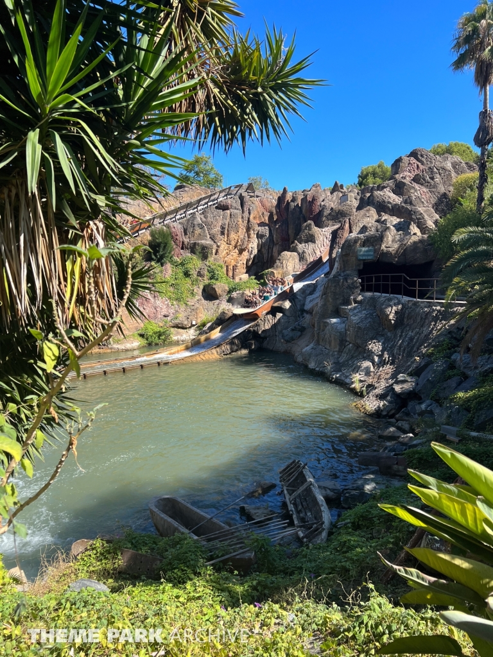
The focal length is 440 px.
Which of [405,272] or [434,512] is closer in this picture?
[434,512]

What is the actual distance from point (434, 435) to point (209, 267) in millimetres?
29366

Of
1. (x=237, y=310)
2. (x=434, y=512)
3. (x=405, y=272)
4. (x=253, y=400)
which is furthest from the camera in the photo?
(x=237, y=310)

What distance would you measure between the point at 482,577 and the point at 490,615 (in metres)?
0.13

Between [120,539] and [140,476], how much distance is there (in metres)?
3.97

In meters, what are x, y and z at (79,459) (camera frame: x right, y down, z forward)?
(-4.36, 3.43, 11.48)

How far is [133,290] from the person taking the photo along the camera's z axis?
486 cm

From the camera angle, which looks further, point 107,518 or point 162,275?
point 162,275

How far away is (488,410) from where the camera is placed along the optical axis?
10.6m

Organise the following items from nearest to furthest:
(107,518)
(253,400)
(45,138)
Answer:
(45,138) < (107,518) < (253,400)

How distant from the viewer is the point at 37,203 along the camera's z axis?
8.82 ft

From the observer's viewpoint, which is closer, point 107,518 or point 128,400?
point 107,518

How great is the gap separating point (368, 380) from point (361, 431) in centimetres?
456

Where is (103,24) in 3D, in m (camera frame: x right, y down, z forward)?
(-1.03, -2.20, 3.18)

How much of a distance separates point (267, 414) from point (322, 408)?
2.05 m

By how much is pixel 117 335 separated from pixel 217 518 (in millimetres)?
25081

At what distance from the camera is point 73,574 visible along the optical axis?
18.3 feet

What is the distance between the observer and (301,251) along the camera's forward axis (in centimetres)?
3719

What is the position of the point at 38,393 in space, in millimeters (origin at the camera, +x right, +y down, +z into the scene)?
(-1639, 513, 3455)

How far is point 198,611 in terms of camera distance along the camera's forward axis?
3.69m

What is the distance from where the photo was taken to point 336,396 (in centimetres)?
1708

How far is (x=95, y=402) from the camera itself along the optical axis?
17219mm

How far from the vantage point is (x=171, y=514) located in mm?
7645
